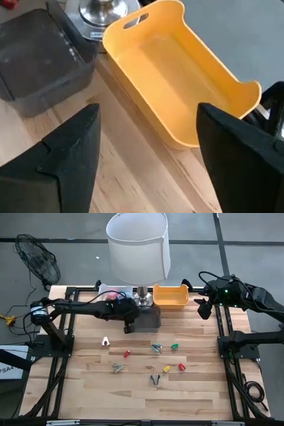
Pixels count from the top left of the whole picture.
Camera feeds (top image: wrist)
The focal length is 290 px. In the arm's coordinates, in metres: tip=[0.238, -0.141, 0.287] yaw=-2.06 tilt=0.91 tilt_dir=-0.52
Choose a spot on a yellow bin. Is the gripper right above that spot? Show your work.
Yellow bin: pixel (178, 78)
Spot straight below the gripper: (125, 202)
Error right in the picture ≈ 0.084 m
Error up in the picture ≈ 0.178 m
Picture right, in the arm's axes = (cos(yaw), sin(yaw)) = (cos(-2.06), sin(-2.06)) = (-0.470, -0.883)
Picture up, in the arm's axes = (-sin(yaw), cos(yaw)) = (0.883, -0.470)
Move = error right × picture right + error up × picture up = 0.084 × (-0.470, -0.883) + 0.178 × (0.883, -0.470) = (0.118, -0.158) m
Goal = tip + move = (0.238, -0.141) + (0.118, -0.158) = (0.356, -0.299) m
Distance to move = √(0.118² + (-0.158)²) = 0.197 m
Lined up (within 0.02 m)? 0.197 ≥ 0.02, so no
